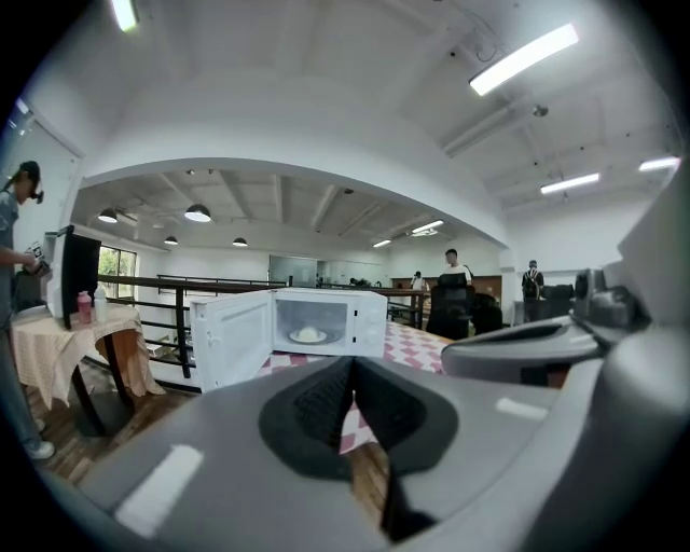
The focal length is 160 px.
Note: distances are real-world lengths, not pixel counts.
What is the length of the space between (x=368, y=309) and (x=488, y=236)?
4.096 metres

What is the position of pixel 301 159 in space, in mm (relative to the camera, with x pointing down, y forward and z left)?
(-1253, 1497, 492)

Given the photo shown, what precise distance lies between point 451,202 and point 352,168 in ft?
6.116

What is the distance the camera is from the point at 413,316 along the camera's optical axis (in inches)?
77.75

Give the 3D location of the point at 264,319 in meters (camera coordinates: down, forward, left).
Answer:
(0.162, 0.545, 0.300)

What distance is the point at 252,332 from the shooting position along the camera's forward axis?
17.69 inches

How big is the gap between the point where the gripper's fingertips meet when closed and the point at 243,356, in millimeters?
431

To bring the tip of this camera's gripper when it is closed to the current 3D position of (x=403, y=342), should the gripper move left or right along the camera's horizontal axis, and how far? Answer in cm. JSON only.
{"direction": "right", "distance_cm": 29.4}

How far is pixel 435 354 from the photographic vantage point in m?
0.623

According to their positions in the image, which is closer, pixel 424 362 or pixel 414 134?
pixel 424 362

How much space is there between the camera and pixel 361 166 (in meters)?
1.765

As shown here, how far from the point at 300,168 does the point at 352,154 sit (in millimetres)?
686

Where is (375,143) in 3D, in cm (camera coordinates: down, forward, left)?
(-181.3, 186.6, -39.4)

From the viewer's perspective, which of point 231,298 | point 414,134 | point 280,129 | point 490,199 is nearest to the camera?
point 231,298

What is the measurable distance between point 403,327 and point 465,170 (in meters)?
3.780

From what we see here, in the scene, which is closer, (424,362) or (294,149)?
(424,362)

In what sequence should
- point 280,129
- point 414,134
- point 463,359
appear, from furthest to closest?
point 414,134 > point 280,129 > point 463,359

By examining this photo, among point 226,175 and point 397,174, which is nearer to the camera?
point 397,174

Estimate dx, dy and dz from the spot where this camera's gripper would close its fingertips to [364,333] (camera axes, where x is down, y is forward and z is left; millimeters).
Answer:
(163, 468, -58)

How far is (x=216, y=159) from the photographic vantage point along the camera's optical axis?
1182 millimetres

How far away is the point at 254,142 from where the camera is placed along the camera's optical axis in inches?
51.72

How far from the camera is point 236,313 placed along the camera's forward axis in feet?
1.167

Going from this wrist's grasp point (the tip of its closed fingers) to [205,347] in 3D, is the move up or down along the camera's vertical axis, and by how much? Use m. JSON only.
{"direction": "down", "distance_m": 0.082}

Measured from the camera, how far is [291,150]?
1461 millimetres

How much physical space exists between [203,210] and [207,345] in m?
3.671

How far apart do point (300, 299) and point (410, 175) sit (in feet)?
7.825

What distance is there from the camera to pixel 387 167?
1.914 metres
